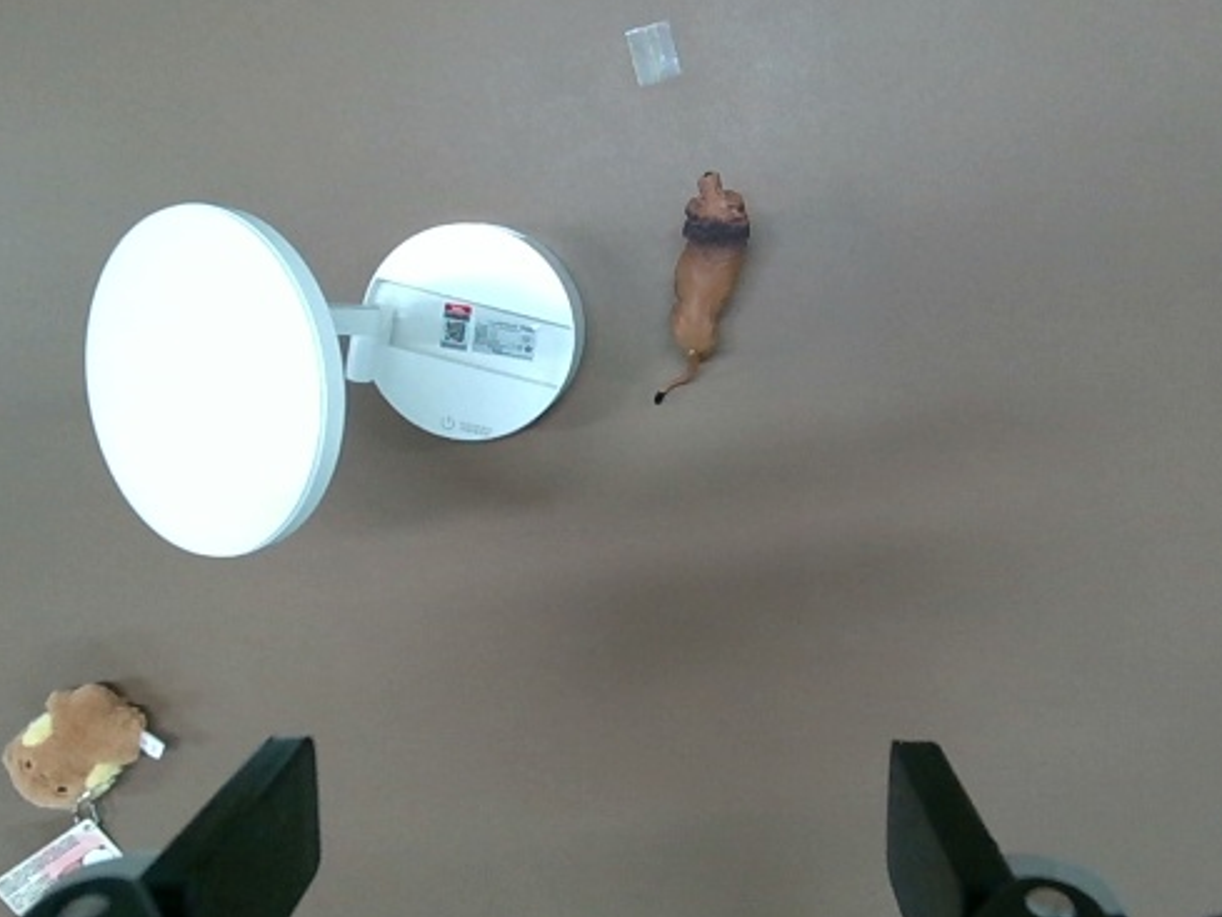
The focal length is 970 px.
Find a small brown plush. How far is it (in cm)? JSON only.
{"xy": [68, 758], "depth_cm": 57.3}
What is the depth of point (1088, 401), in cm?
53.8
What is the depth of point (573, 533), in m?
0.567
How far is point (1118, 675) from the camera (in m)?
0.562
